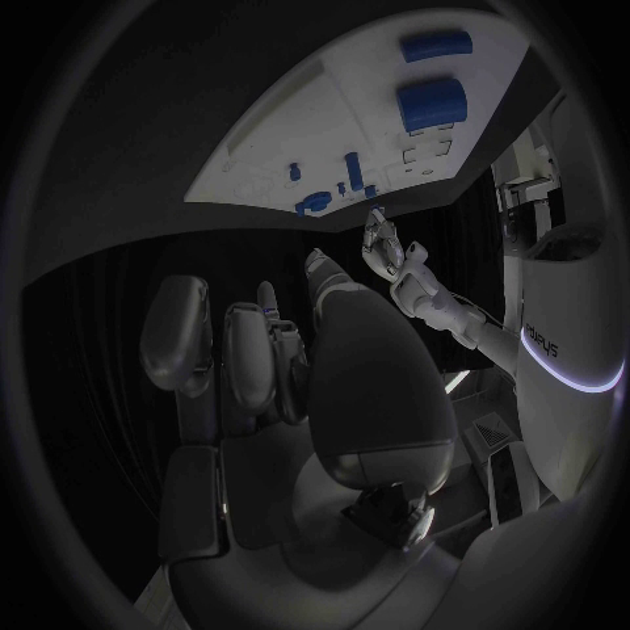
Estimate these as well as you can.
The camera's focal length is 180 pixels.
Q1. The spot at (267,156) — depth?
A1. 156 mm

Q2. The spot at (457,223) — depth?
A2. 1014 mm

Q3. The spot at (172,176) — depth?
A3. 144 mm

